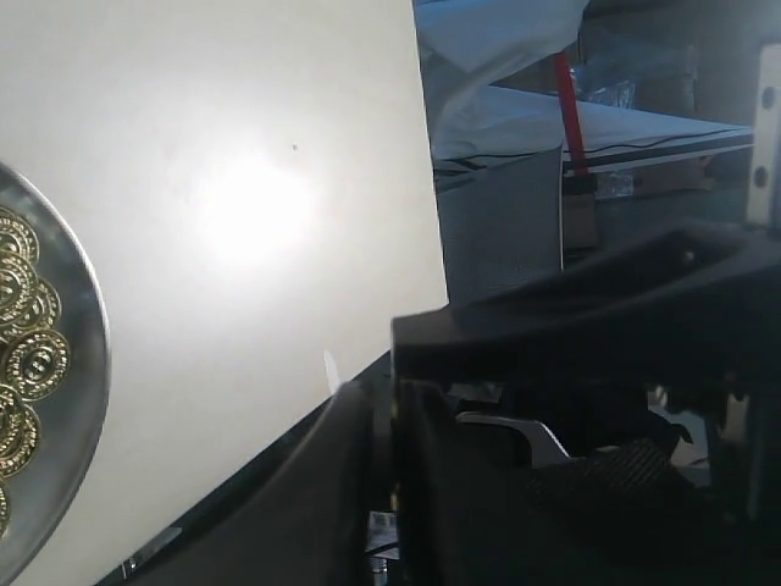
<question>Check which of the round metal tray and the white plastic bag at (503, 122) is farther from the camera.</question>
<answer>The white plastic bag</answer>
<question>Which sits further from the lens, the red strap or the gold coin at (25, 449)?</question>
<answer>The red strap</answer>
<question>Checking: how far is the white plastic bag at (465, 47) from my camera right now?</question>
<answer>78.8 inches</answer>
